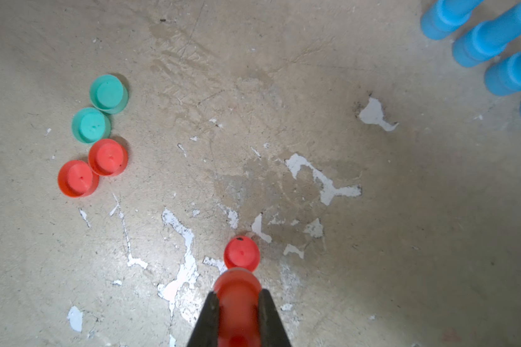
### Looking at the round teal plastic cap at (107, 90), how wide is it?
2.7 centimeters

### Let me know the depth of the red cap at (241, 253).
15.8 centimeters

